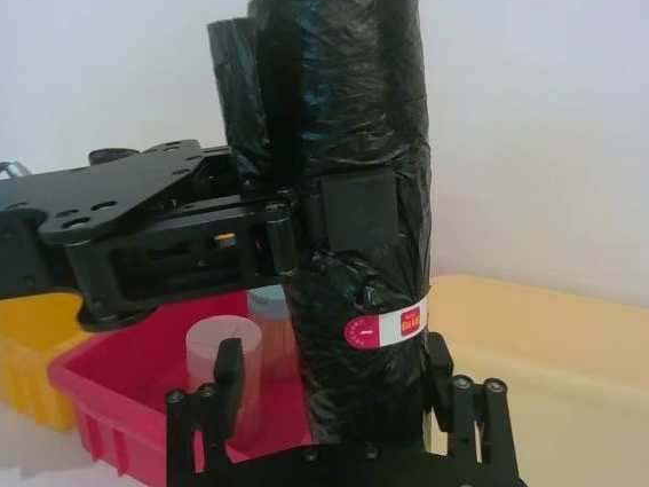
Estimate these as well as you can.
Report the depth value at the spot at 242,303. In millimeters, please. Its depth is about 458 mm.
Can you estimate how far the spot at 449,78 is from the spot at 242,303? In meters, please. Roughly 0.290 m.
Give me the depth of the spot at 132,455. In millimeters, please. I'd estimate 272 mm.
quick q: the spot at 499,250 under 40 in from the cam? yep
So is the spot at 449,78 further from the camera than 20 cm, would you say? yep
